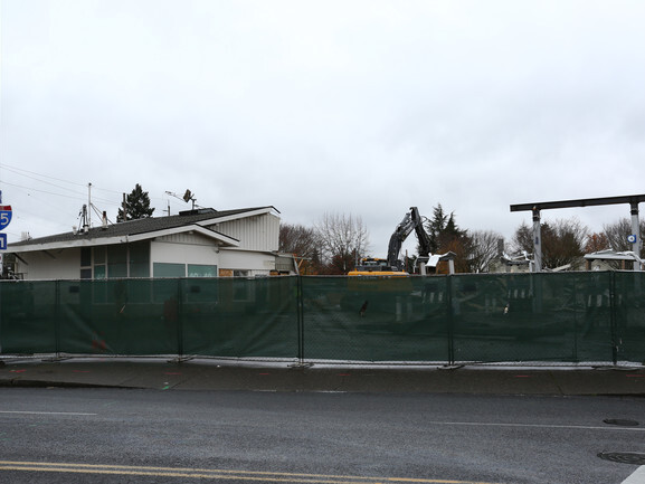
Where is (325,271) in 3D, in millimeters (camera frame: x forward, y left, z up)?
(66817, -386, -3411)

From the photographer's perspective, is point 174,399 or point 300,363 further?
point 300,363

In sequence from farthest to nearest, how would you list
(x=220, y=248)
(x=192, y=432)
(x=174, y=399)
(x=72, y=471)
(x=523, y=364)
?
(x=220, y=248) > (x=523, y=364) > (x=174, y=399) > (x=192, y=432) > (x=72, y=471)

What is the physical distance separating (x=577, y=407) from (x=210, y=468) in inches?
239

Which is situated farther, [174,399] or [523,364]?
[523,364]

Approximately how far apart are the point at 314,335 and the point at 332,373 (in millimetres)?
1046

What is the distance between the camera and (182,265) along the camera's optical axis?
21131 millimetres

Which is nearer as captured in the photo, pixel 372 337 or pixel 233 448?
pixel 233 448

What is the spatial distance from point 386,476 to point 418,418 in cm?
289

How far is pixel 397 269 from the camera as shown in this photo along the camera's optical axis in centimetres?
2845

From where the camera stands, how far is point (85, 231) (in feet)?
75.7

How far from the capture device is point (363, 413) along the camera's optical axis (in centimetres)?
869

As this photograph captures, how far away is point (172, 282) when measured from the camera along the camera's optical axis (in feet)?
44.4

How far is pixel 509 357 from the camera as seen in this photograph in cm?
1182

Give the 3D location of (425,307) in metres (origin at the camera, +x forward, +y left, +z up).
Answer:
(12.26, -2.20, -1.42)

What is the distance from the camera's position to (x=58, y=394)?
1069cm

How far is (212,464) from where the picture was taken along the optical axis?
5963mm

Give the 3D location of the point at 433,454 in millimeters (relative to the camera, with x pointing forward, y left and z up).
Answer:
(6322, -1223, -2350)

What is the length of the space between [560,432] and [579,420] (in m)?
0.86

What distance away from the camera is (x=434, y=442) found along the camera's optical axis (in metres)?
6.89

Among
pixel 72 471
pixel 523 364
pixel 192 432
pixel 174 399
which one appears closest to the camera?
pixel 72 471

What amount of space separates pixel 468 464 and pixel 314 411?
3323mm

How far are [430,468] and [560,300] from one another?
281 inches
